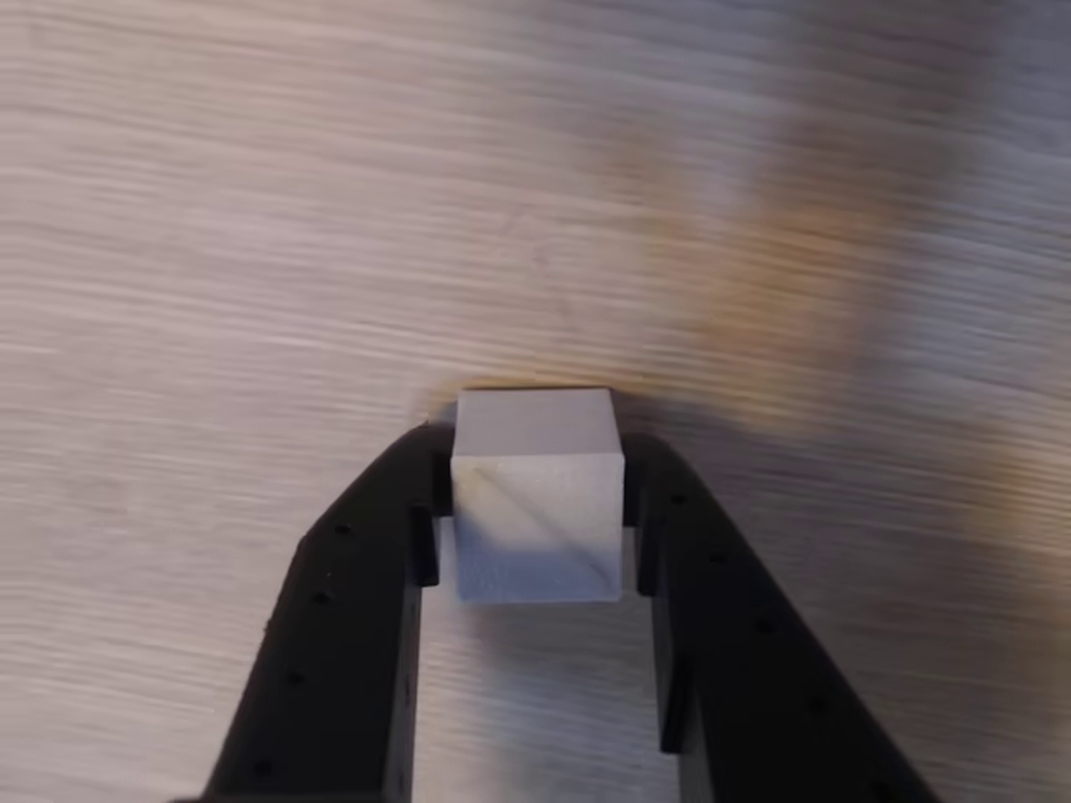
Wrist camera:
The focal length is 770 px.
Can you estimate how wide the block actually is? Give it in centimetres. Format: JSON
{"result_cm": 2.6}

What's the camera depth reading for the block? Give it in centimetres. Format: JSON
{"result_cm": 11.4}

